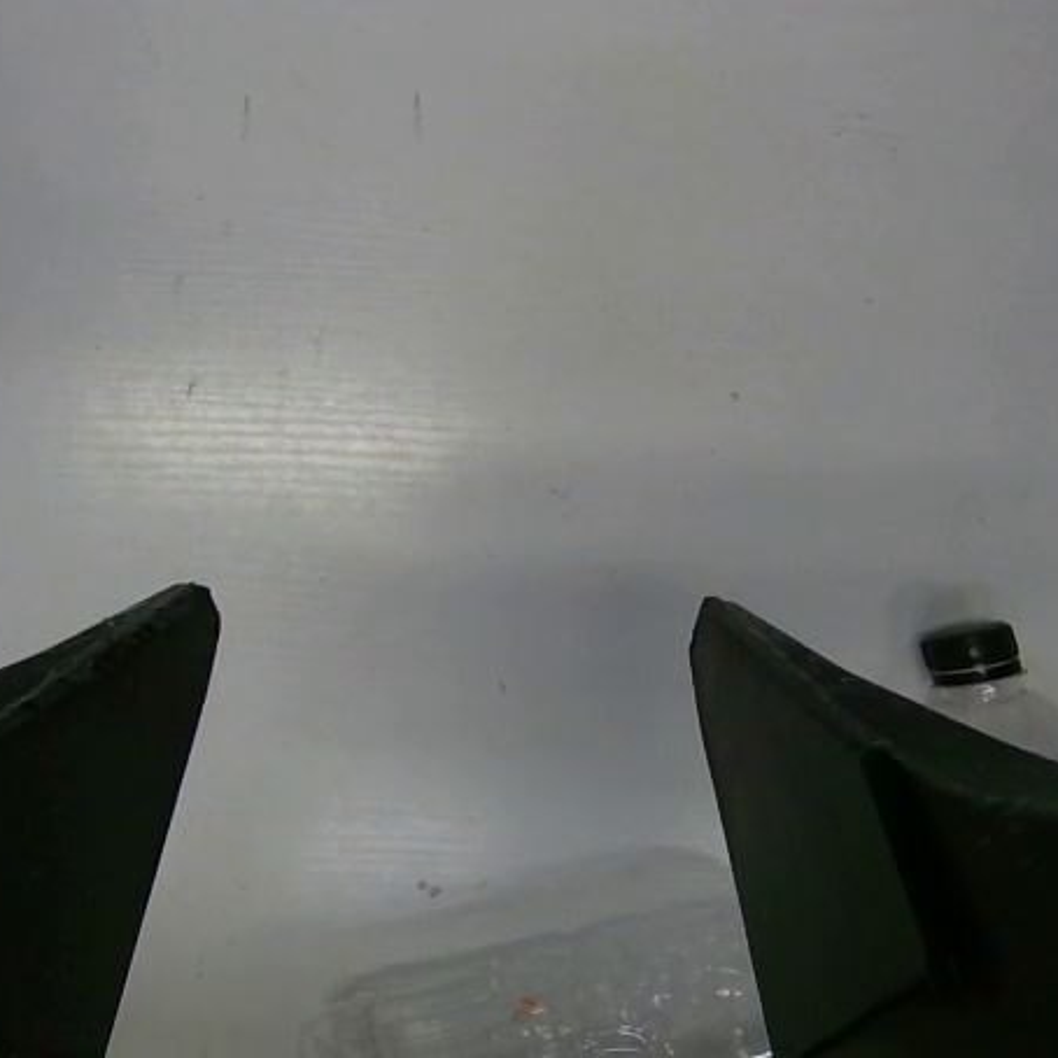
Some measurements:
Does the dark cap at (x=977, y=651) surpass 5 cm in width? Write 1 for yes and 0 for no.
0

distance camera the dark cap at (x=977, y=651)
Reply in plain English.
The dark cap at (x=977, y=651) is at a depth of 32.8 cm.

